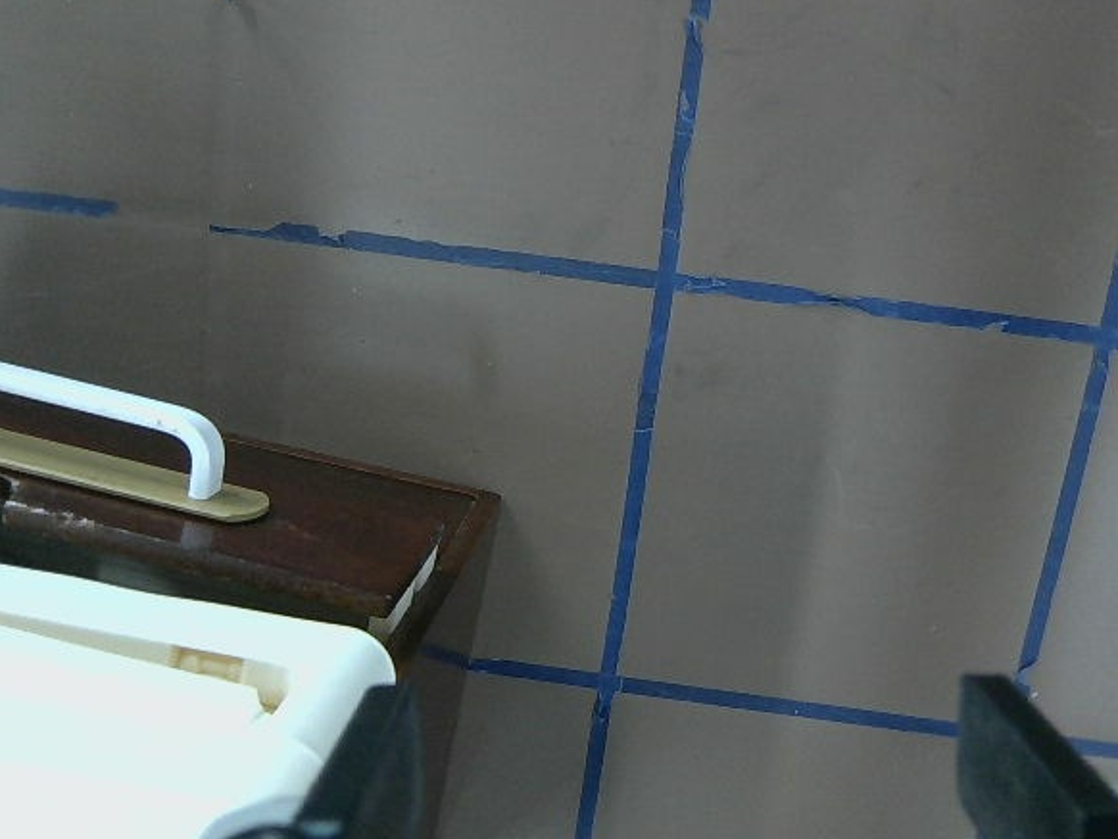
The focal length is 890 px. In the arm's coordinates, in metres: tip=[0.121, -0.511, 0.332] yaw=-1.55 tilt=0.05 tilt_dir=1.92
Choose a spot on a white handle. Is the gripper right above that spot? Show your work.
White handle: pixel (185, 425)
Going straight down, the gripper lands at: (664, 407)
Gap right in the image: about -0.183 m
Gap up in the image: about 0.021 m (measured parallel to the ground, though from here the point appears below the landing spot)
Image right, in the arm's axes = (cos(yaw), sin(yaw)) = (cos(-1.55), sin(-1.55)) = (0.021, -1.000)
Image up, in the arm's axes = (-sin(yaw), cos(yaw)) = (1.000, 0.021)
Move = gap right * image right + gap up * image up = -0.183 * (0.021, -1.000) + 0.021 * (1.000, 0.021) = (0.017, 0.183) m
Target = tip + move = (0.121, -0.511) + (0.017, 0.183) = (0.138, -0.328) m
Length of the move = sqrt(0.017^2 + 0.183^2) = 0.184 m
Lined up (within 0.02 m)? 0.184 >= 0.02, so no
